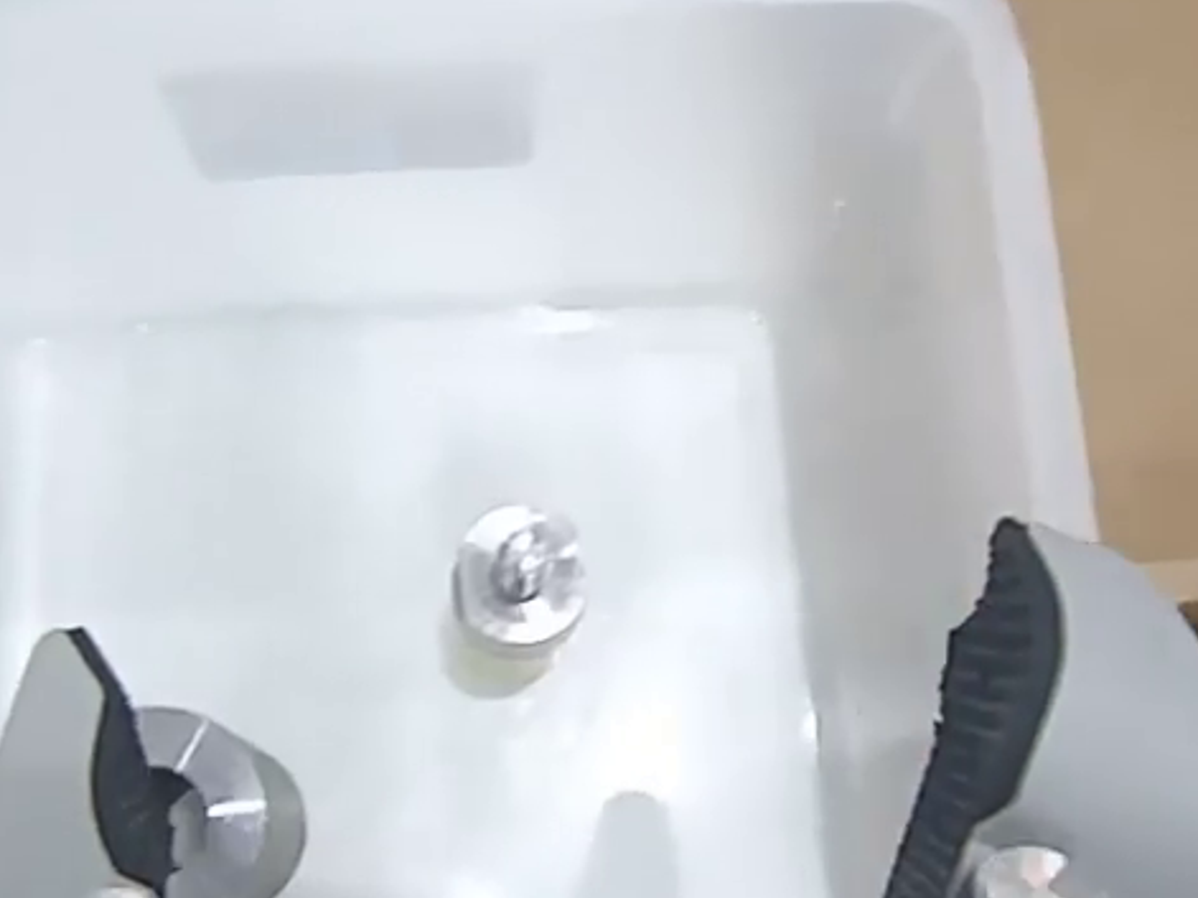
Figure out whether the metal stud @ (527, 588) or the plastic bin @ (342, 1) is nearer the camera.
The plastic bin

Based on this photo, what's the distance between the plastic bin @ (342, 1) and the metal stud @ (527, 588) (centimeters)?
Approx. 9.7 cm

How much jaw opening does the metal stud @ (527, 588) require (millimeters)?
Approx. 23 mm

